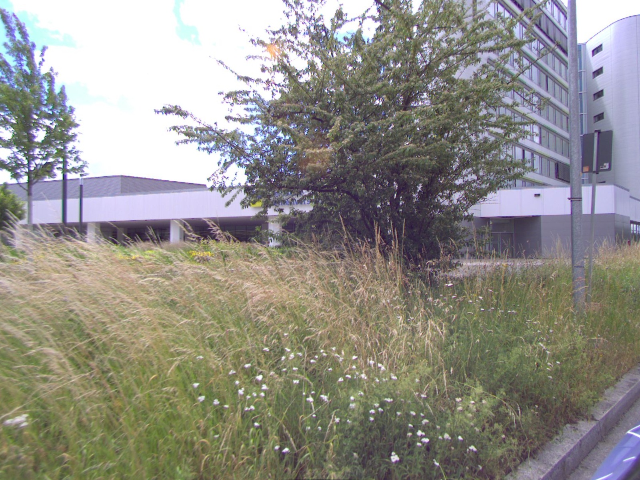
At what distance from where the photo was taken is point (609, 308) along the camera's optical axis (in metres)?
5.66

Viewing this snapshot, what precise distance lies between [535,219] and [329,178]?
33.0 meters

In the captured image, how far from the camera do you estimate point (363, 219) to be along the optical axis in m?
8.46

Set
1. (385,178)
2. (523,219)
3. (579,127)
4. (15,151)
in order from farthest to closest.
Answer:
(523,219)
(15,151)
(385,178)
(579,127)

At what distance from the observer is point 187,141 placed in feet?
22.8

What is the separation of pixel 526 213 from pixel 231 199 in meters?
31.6

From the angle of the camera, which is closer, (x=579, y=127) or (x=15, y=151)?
(x=579, y=127)

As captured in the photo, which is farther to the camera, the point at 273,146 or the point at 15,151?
the point at 15,151

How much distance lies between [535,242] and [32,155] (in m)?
35.4

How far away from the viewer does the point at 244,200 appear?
27.8 ft

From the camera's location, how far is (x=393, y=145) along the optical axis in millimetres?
5024

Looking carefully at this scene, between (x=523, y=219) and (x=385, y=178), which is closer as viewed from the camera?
(x=385, y=178)

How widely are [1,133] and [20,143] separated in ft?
3.20

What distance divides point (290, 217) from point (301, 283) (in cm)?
502

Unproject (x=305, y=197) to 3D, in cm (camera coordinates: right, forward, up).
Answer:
(-35, 934, 98)

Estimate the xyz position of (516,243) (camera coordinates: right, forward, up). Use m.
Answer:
(17.98, 36.31, -0.25)

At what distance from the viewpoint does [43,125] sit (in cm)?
1057

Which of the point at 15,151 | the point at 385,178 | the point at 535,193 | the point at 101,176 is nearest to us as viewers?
the point at 385,178

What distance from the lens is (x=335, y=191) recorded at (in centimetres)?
712

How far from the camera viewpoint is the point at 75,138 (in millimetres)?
11967

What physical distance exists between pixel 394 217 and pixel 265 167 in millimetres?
2510

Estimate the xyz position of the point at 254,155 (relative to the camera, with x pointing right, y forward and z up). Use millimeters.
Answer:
(-1102, 6703, 1378)

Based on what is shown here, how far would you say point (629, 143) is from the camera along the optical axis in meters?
54.3
